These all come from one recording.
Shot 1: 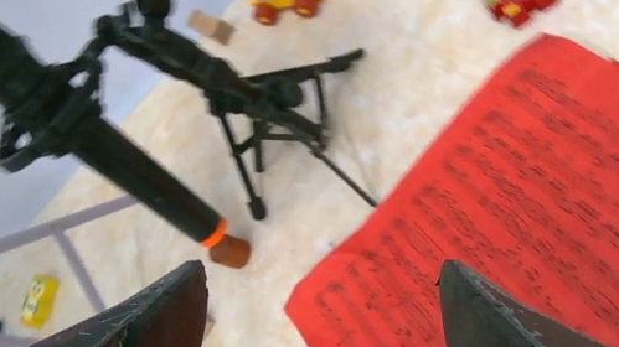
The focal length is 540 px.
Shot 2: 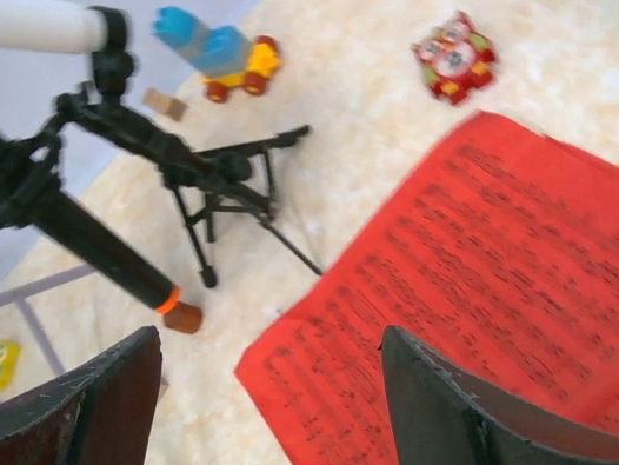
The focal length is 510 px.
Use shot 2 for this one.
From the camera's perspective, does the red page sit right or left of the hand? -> right
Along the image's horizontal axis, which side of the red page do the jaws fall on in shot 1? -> left
